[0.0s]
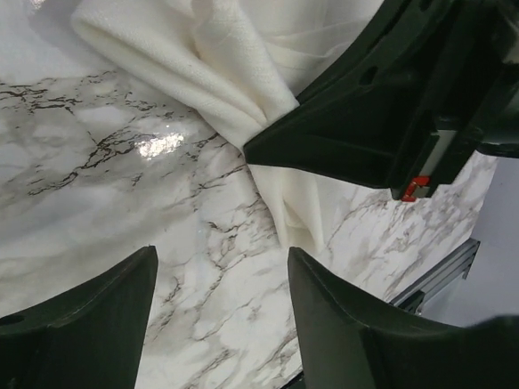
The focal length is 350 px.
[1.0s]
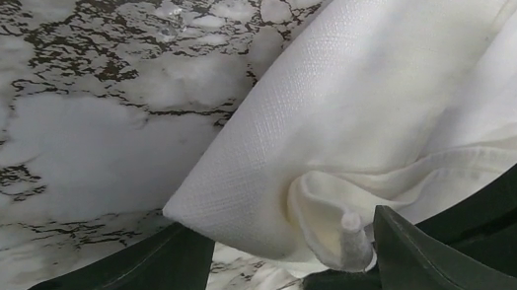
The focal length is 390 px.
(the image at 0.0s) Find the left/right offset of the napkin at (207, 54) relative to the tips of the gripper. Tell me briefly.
Maybe 0.6 cm left.
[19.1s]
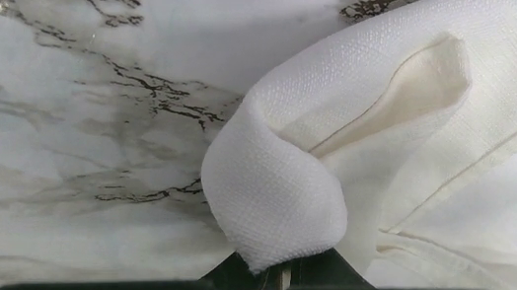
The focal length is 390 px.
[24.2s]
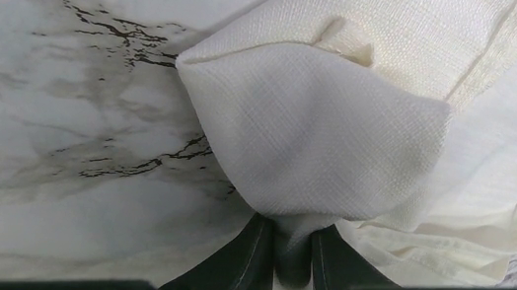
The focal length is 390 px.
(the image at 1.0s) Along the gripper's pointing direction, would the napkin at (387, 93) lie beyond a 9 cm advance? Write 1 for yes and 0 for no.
0
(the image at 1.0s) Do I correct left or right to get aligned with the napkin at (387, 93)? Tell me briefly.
That's right.
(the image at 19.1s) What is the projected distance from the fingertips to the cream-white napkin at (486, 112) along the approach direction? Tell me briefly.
I'd say 4.1 cm.
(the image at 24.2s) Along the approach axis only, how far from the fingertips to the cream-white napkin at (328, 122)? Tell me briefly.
0.6 cm.
